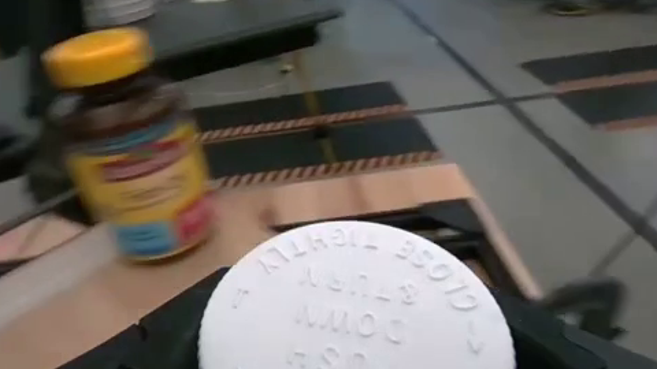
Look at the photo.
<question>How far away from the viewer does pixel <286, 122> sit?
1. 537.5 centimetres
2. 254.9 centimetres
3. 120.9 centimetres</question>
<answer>2</answer>
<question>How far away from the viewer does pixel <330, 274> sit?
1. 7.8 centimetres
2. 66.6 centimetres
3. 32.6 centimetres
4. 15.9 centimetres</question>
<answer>1</answer>
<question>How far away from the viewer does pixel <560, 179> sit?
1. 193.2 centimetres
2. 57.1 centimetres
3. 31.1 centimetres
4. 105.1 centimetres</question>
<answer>1</answer>
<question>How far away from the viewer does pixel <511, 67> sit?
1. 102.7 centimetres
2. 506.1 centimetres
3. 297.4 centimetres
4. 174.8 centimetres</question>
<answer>3</answer>
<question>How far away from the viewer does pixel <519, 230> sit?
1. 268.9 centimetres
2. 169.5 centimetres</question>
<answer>2</answer>
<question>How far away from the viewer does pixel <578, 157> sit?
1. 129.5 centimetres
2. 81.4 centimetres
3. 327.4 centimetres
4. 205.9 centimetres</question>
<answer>4</answer>
